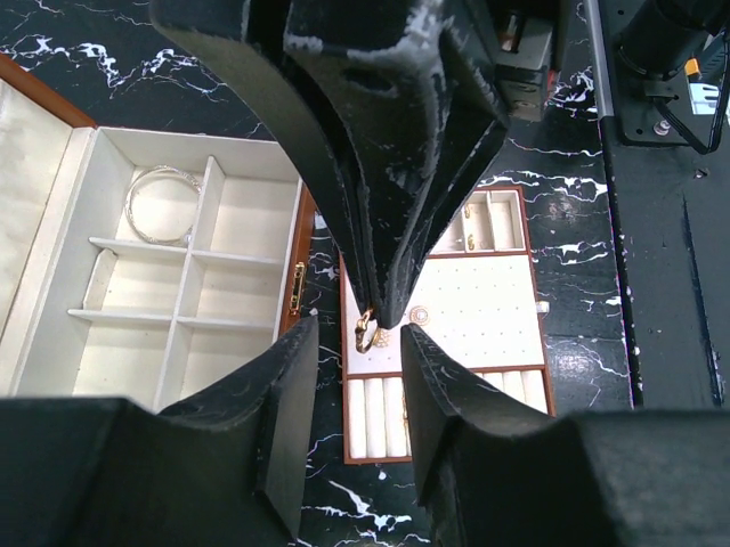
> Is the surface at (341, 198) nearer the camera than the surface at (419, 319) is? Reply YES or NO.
YES
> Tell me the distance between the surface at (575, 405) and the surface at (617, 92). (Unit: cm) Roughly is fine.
30cm
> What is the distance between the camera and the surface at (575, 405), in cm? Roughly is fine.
35cm
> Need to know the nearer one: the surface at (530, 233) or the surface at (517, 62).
The surface at (517, 62)
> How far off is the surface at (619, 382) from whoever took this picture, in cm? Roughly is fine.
35cm
